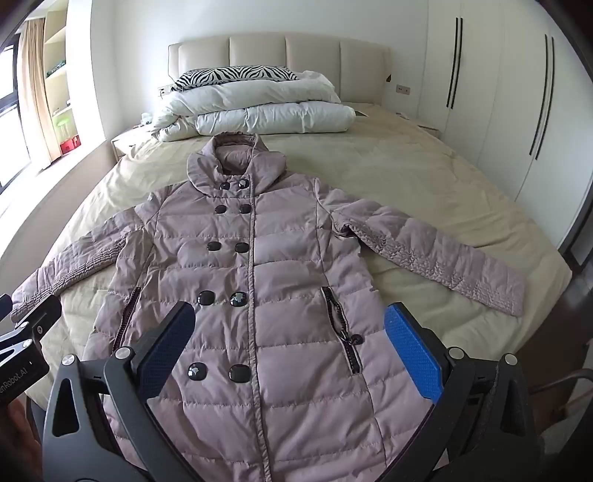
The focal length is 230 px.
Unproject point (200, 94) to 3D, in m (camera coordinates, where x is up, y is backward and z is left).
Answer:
(0.639, -0.821, 0.397)

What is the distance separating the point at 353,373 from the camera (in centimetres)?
24.7

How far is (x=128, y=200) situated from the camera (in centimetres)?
54.9

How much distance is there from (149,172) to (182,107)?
389mm

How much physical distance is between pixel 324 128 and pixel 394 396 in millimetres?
1001

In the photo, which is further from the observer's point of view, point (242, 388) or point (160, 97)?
point (160, 97)

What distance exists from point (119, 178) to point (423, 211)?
100.2 centimetres

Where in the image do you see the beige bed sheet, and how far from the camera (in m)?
(426,178), 0.669 m

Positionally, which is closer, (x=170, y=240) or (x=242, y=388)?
(x=242, y=388)

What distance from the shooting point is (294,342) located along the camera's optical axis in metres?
0.278

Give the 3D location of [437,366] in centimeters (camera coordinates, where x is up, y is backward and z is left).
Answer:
(-4.3, -5.6, -4.9)

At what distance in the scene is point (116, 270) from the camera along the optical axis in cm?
33.0

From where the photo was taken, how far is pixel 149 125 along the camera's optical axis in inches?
57.60

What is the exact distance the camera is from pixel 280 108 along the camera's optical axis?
2.917 feet

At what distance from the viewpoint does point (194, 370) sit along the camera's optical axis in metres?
0.237

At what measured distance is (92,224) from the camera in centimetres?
46.3

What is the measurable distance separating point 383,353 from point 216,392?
0.727ft

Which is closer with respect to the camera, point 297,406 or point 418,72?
point 297,406

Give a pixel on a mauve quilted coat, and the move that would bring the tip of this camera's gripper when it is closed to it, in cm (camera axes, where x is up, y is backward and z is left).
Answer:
(297, 241), offset (3.0, -28.8, -1.2)
